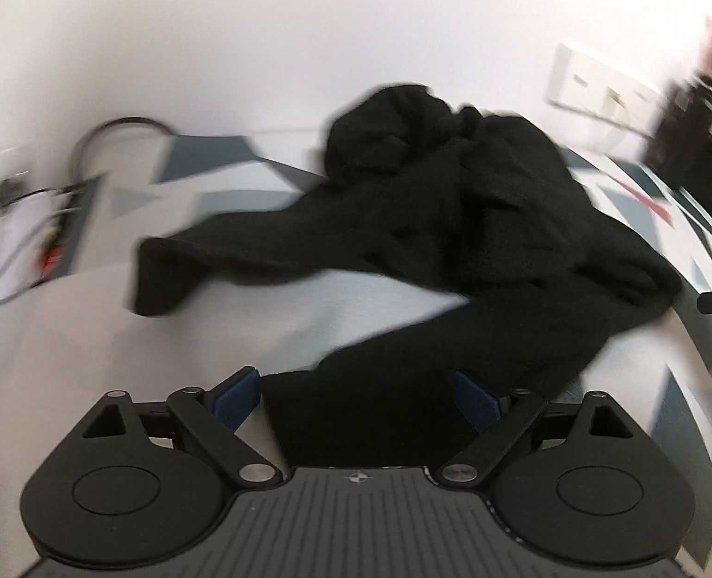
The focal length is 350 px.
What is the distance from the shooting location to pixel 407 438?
0.451 ft

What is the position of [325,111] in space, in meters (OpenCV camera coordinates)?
(-0.034, -0.197, 0.349)

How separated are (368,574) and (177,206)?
29.2cm

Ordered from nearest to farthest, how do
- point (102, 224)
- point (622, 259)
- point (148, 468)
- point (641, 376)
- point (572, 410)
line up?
point (148, 468), point (572, 410), point (641, 376), point (622, 259), point (102, 224)

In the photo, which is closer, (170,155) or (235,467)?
(235,467)

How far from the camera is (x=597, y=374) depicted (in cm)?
17.2

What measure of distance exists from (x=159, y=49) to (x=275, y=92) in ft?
0.46

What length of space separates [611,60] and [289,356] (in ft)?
1.90

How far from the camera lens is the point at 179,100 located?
0.973 feet

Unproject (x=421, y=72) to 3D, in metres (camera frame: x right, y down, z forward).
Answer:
(0.074, -0.246, 0.332)

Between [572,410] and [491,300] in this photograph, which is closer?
[572,410]

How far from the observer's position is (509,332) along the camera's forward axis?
0.573ft

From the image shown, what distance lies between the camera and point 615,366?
0.18 m

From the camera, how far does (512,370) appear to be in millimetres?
161

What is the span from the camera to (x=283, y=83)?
1.033 ft

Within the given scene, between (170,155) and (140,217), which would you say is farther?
(170,155)

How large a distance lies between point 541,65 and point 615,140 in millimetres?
231

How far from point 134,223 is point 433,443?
0.901 feet

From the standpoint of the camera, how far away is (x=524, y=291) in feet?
0.64

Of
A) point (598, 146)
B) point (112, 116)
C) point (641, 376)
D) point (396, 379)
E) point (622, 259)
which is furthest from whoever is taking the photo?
point (598, 146)

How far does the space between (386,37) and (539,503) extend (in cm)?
39.4

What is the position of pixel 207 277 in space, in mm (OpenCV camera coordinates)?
(-91, -7, 198)

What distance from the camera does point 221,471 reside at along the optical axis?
0.06 m
